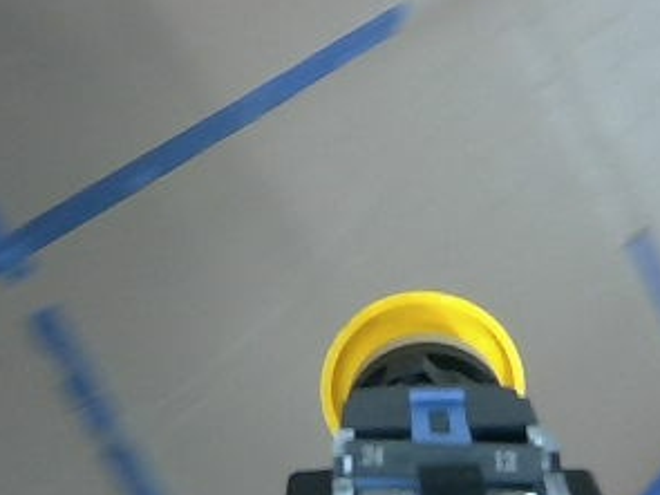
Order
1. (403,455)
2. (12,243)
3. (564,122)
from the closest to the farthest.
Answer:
1. (403,455)
2. (12,243)
3. (564,122)

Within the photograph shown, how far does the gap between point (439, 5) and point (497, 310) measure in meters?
0.115

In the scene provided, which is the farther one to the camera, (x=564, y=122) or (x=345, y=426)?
(x=564, y=122)

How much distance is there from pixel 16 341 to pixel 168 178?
6.8cm

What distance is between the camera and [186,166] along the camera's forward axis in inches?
13.50

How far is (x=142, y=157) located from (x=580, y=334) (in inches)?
7.01

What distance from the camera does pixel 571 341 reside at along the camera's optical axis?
0.397 m

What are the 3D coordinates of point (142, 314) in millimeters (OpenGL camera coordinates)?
(-59, -21, -334)

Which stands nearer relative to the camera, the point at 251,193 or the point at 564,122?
the point at 251,193

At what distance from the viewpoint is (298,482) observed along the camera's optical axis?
0.151 meters

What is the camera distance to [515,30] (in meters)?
0.393

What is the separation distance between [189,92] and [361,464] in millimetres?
220

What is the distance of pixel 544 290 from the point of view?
39.3 cm

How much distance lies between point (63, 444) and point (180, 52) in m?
0.128

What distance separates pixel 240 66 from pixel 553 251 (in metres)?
0.138

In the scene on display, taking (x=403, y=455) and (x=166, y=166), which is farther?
(x=166, y=166)

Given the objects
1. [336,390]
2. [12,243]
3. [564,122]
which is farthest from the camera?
[564,122]

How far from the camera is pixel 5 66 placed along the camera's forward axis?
32.0cm

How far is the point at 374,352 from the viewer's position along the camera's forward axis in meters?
0.211

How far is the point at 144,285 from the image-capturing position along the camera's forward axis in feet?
1.099

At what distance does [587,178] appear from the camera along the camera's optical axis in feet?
1.314

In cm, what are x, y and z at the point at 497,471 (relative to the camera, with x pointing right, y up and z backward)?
(2.3, -3.0, -14.3)

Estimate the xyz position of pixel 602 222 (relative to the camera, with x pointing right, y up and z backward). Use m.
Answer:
(0.106, 0.010, -0.403)
